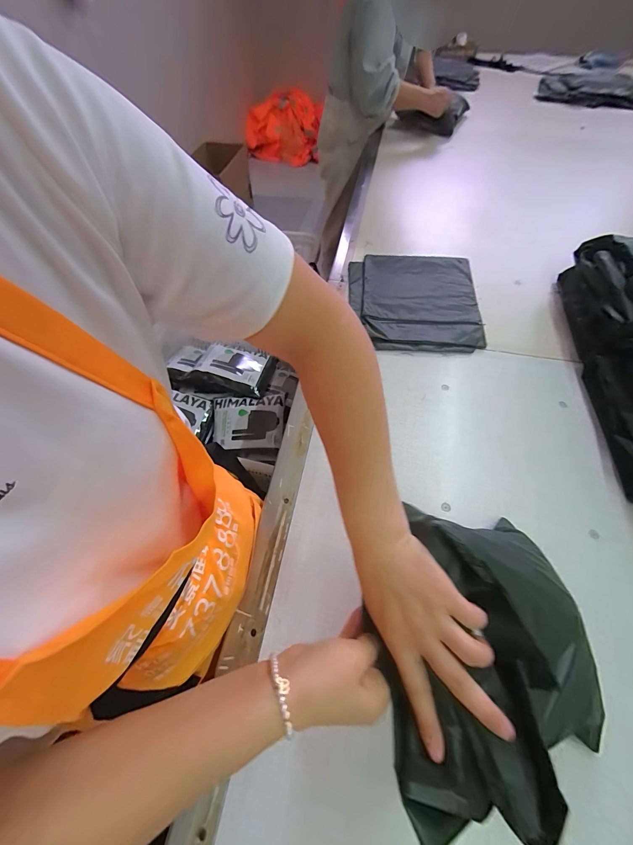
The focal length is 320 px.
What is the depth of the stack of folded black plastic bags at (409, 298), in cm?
77.5
